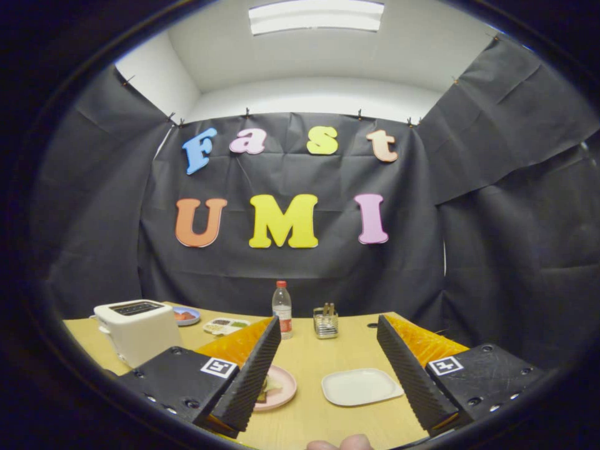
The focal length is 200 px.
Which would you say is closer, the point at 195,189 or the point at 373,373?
the point at 373,373

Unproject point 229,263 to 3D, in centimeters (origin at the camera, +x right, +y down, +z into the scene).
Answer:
(-37.9, 22.5, 99.7)

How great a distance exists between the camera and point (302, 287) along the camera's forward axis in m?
0.970

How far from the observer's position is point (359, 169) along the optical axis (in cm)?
111.3

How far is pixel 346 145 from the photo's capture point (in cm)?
115.8

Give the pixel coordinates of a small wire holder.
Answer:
(325, 322)

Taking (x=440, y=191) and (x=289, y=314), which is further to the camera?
(x=440, y=191)

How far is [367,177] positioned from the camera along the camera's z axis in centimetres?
110.4

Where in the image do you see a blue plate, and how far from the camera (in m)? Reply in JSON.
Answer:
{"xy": [186, 315], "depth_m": 0.649}

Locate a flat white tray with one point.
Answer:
(360, 386)

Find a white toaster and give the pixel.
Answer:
(134, 328)

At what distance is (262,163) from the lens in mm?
1133

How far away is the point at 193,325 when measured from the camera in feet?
2.007

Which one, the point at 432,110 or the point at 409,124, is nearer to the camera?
the point at 432,110

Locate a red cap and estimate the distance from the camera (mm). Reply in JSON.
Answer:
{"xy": [281, 284], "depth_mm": 627}

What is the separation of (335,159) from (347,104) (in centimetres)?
66.0

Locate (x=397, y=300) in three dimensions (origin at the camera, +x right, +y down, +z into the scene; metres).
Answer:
(0.516, 0.483, 0.935)

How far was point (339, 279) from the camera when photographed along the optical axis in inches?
38.61

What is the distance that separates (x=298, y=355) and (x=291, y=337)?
0.470ft

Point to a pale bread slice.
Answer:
(266,389)

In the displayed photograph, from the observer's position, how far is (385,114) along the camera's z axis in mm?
1221

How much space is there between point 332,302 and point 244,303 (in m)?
0.461

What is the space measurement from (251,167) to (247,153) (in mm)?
127
